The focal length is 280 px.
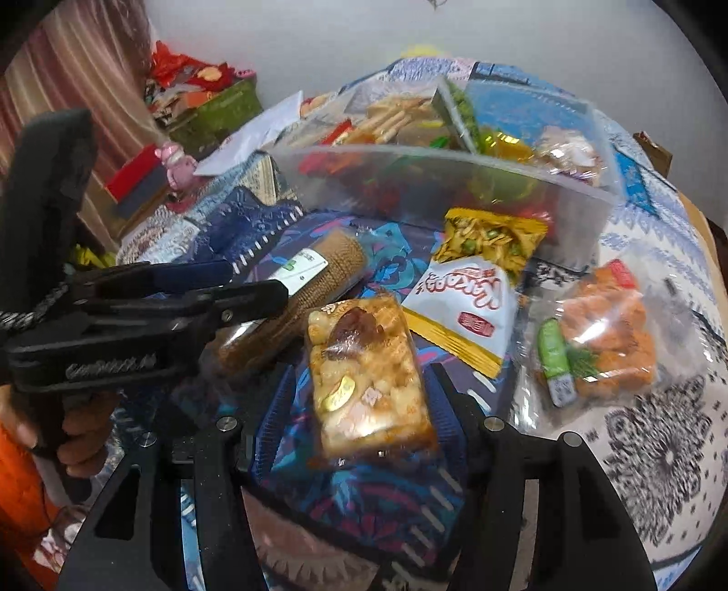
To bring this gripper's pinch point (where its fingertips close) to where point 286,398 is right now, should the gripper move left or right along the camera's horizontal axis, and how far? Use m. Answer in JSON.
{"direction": "left", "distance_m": 0.026}

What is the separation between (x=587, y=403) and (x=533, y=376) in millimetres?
35

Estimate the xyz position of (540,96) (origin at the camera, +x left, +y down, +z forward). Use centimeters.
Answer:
(-29.3, -32.6, 28.1)

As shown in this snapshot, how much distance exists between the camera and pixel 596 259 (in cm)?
14.1

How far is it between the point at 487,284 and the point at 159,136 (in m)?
1.86

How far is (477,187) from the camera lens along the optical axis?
0.467 ft

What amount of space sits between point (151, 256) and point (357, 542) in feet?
1.35

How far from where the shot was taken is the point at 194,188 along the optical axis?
79.6 centimetres

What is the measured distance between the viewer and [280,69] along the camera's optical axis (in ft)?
3.69

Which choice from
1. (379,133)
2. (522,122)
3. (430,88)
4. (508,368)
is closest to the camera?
(508,368)

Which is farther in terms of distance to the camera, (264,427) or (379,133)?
(379,133)

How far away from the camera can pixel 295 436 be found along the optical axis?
12.7cm

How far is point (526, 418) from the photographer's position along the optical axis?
0.345ft

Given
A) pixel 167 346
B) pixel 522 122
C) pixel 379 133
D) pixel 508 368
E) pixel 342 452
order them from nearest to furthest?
pixel 167 346, pixel 342 452, pixel 508 368, pixel 379 133, pixel 522 122

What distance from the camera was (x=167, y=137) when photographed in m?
1.18

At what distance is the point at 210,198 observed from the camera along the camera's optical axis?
0.39 metres

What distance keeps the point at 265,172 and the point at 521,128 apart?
1.059 ft

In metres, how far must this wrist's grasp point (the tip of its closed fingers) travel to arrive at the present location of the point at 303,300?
0.05

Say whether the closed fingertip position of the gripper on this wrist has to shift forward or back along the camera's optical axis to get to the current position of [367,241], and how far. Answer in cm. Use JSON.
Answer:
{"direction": "forward", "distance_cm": 6.9}

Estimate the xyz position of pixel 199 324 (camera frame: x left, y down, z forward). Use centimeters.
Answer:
(5.4, 0.8, 8.7)

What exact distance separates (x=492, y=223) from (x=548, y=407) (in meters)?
0.10

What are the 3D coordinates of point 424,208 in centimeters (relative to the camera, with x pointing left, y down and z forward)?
(-4.7, -6.5, 18.4)

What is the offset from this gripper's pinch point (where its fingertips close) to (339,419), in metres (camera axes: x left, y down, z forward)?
(0.007, 0.008, -0.030)

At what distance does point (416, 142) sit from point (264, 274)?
147mm

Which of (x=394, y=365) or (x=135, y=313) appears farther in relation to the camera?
(x=394, y=365)

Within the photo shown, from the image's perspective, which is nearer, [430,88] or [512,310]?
[512,310]

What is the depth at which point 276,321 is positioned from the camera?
0.14 m
